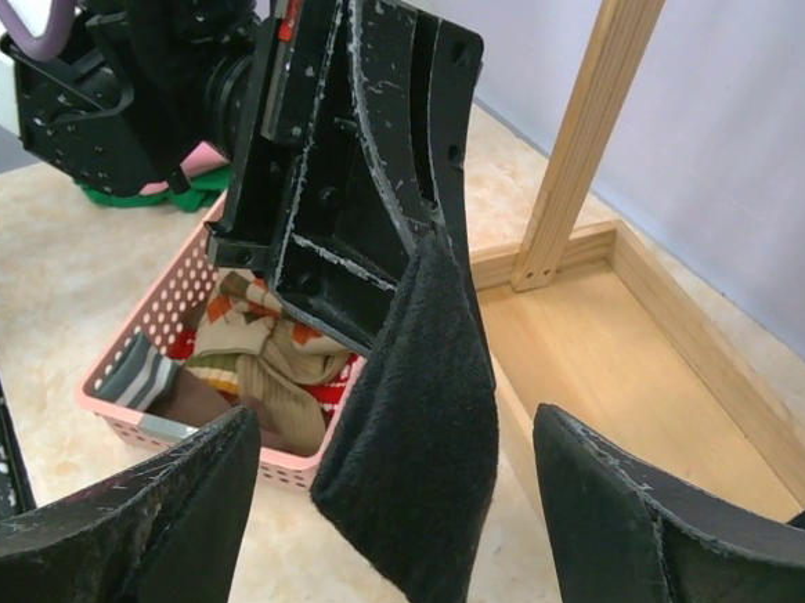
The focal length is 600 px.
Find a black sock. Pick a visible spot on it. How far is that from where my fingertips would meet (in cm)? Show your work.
Where the fingertips would meet: at (396, 418), depth ~ 14.9 cm
Black sock: at (401, 491), depth ~ 14.6 cm
Ahead = object depth - fingertip depth = 14.6 - 14.9 = -0.3 cm
Right of the fingertips ~ 0.1 cm
Down from the fingertips ~ 1.7 cm
Total distance = sqrt(ahead**2 + right**2 + down**2) = sqrt((-0.3)**2 + 0.1**2 + 1.7**2) = 1.7 cm
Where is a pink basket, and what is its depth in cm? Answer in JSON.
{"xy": [186, 282], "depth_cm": 57.5}
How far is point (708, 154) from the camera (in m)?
0.657
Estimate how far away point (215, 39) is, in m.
0.232
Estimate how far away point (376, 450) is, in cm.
13.9
